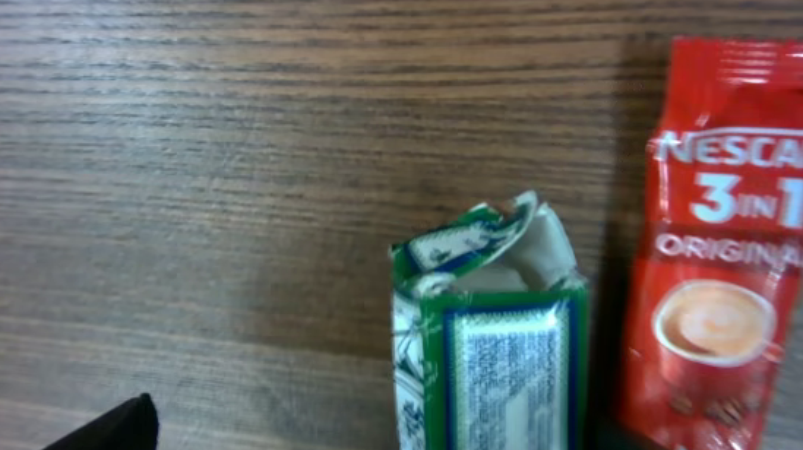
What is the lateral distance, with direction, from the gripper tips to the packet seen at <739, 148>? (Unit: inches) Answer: right by 2.7
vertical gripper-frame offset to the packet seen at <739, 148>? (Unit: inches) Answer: up by 2.1
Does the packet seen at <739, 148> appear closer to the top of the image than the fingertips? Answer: yes
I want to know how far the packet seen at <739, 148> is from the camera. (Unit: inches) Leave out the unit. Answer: 3.3
